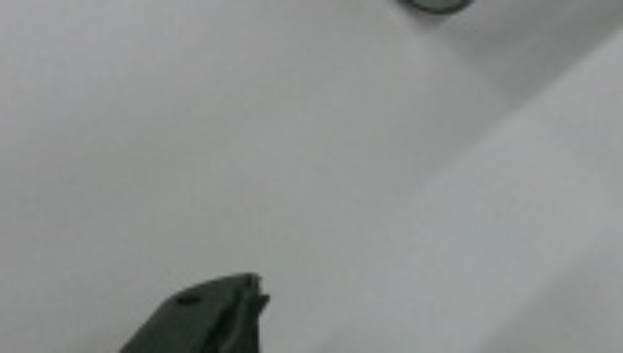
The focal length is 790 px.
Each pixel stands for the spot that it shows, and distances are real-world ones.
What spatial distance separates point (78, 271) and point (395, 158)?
0.182ft

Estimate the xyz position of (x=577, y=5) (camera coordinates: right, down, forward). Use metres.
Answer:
(0.056, -0.036, 0.165)

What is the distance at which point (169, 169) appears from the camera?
0.138 metres

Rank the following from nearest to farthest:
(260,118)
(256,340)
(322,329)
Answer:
(256,340) < (322,329) < (260,118)

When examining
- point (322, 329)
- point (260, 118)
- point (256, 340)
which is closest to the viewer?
point (256, 340)

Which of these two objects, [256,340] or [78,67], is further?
[78,67]

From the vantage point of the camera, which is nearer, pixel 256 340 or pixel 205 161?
pixel 256 340

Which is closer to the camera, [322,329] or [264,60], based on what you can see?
[322,329]

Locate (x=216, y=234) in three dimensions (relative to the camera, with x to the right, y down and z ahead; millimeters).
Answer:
(-15, 10, 132)

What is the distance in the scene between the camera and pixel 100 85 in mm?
147

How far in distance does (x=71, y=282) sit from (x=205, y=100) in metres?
0.040

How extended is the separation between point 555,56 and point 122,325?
9.7cm

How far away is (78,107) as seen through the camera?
0.144 metres

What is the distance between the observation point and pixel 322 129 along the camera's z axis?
5.68 inches

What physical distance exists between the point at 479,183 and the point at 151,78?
0.061 m

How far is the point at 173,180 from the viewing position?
0.137 m

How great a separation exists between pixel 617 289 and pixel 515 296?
0.019 m

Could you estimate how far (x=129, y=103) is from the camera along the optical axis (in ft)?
0.477

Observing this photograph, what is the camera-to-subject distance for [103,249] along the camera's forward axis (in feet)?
0.425

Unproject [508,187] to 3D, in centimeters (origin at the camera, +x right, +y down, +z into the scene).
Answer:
(3.5, 0.2, 13.9)

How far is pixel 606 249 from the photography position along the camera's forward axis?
0.437ft

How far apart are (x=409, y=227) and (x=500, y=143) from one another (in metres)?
0.026

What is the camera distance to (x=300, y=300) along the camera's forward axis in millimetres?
126
